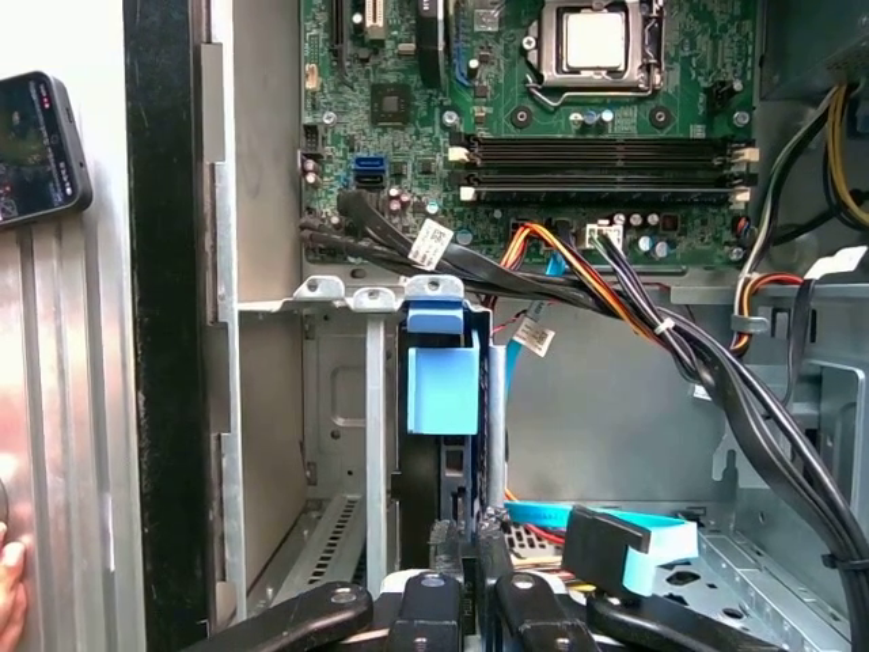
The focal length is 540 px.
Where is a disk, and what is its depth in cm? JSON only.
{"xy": [443, 386], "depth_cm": 16.1}
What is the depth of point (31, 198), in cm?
30.4
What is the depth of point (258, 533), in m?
0.225
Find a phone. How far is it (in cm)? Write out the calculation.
Location: (34, 141)
Opposite edges: (45, 74), (45, 215)
Apparent size = 215 - 74 = 141 px
Actual size: about 7.8 cm
Depth = focal length * actual size / apparent size = 540 * 7.8 / 141 = 29.9 cm
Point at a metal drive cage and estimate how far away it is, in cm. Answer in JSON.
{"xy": [319, 409], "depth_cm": 31.8}
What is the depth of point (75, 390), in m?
0.325
